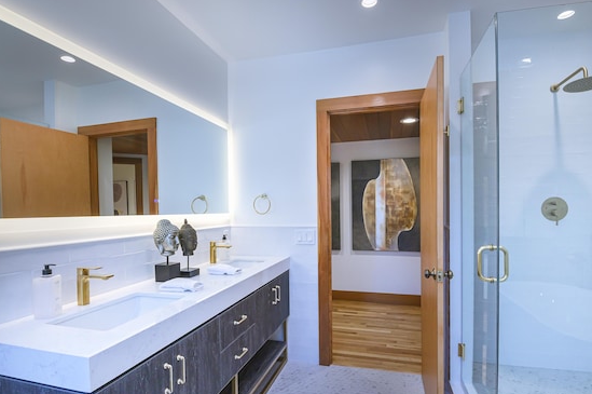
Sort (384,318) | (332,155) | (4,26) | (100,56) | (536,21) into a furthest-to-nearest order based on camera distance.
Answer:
(332,155) > (384,318) > (536,21) > (100,56) > (4,26)

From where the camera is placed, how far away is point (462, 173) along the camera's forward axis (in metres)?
1.93

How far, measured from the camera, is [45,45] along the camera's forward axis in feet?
4.27

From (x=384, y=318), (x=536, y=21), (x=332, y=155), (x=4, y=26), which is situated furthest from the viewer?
(x=332, y=155)

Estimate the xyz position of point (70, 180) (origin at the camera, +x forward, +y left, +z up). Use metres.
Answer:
(1.35, 1.03, 0.07)

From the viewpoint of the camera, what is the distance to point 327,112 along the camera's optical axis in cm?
239

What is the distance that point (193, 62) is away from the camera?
7.22 ft

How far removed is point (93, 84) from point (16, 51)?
30 centimetres

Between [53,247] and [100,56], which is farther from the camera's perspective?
[100,56]

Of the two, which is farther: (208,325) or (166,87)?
(166,87)

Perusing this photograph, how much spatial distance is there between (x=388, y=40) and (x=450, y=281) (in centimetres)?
189

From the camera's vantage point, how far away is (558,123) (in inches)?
79.7

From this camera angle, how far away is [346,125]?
3.11 m

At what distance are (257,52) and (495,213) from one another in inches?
86.1

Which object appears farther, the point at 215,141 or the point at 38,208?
the point at 215,141

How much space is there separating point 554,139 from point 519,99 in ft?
1.32

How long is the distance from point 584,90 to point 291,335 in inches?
115

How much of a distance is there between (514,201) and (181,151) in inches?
98.2

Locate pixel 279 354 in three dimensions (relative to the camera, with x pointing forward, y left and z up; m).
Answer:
(2.24, 0.13, -1.27)

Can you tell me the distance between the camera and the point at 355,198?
3.89 metres

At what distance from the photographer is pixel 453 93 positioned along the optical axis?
1970 millimetres

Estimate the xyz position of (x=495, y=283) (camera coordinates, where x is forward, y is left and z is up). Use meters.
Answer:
(1.64, -1.20, -0.52)

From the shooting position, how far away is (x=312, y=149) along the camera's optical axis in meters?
2.40
